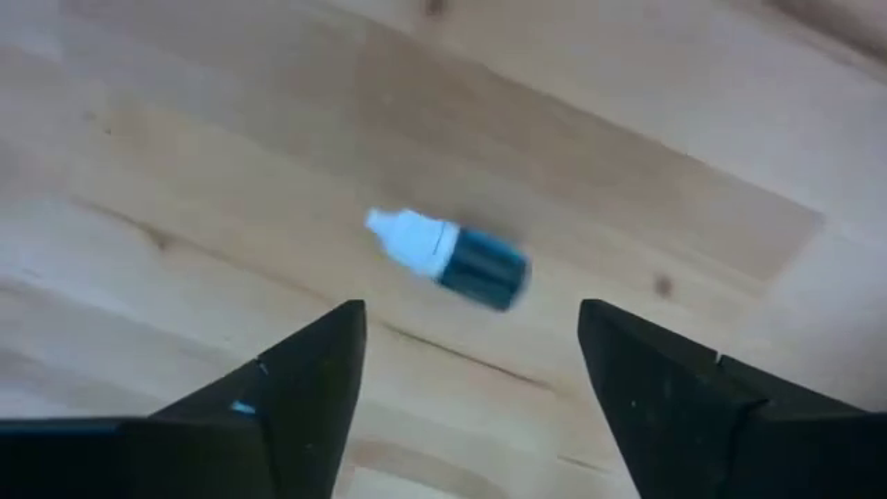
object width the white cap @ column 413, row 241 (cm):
1.7
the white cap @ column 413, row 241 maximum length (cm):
2.9
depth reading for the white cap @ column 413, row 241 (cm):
13.7
